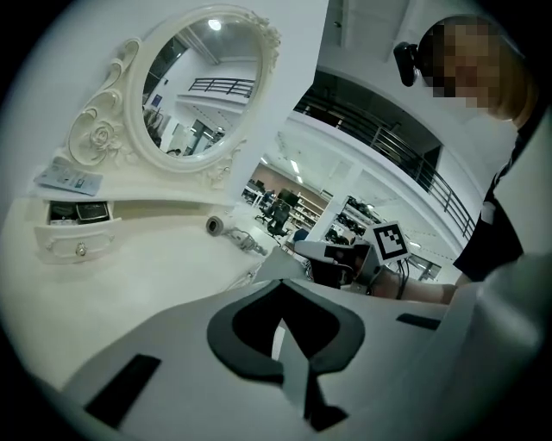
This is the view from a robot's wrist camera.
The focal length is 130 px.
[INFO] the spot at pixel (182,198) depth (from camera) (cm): 38.4
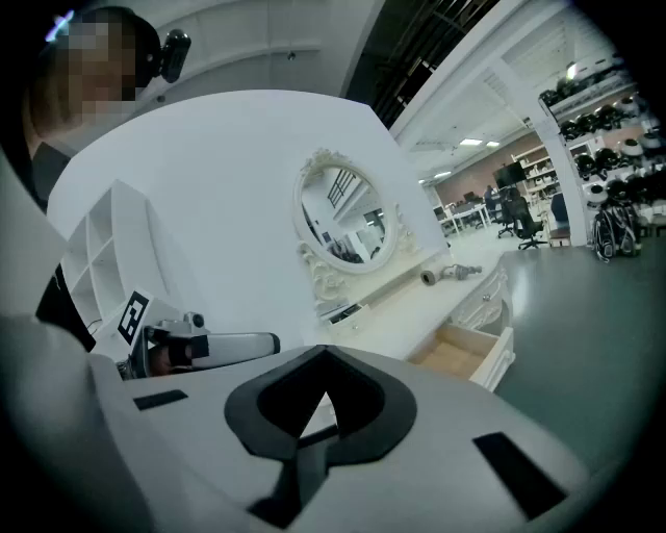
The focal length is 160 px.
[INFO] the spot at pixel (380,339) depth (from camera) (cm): 46.5
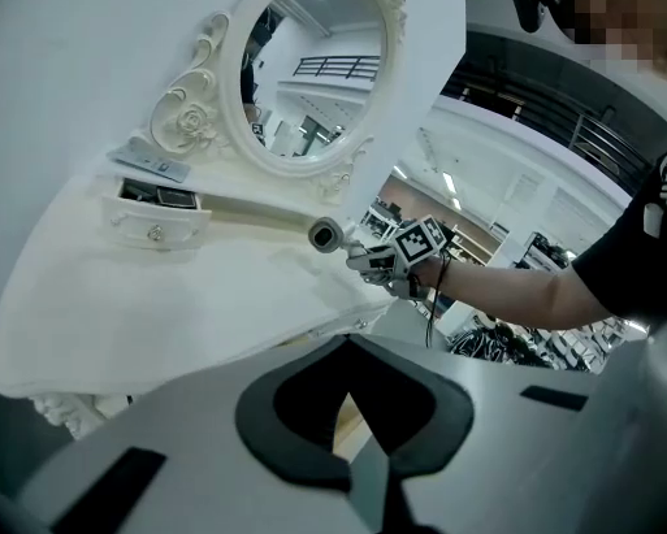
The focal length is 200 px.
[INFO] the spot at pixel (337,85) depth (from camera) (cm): 289.9
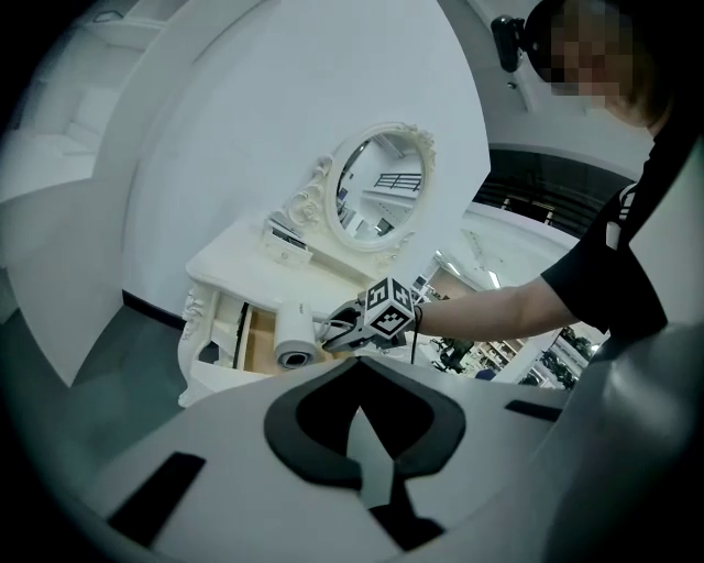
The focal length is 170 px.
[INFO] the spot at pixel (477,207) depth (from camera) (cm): 262.1
